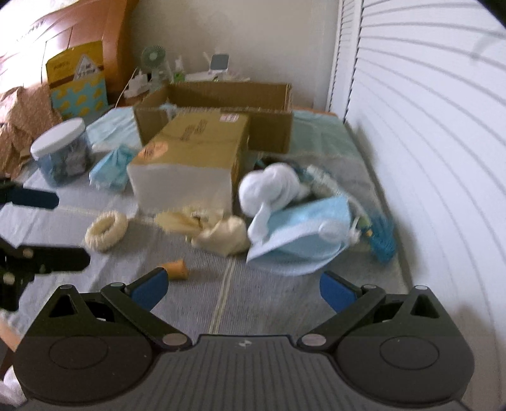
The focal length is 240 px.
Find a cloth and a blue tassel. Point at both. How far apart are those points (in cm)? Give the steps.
Cloth: pixel (268, 190), depth ≈ 17.7 cm
Blue tassel: pixel (380, 233), depth ≈ 20.1 cm
Offset in the image plane ≈ 11.9 cm
Depth offset = 20.1 − 17.7 = 2.4 cm
Distance = √(offset in the image plane² + depth offset²) = √(11.9² + 2.4²) = 12.1 cm
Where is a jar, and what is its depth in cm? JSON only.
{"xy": [62, 151], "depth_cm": 25.0}
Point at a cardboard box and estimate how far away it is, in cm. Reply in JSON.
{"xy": [190, 164], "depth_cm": 18.3}
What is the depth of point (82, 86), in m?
0.65
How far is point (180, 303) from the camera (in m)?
0.16
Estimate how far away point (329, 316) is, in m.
0.15
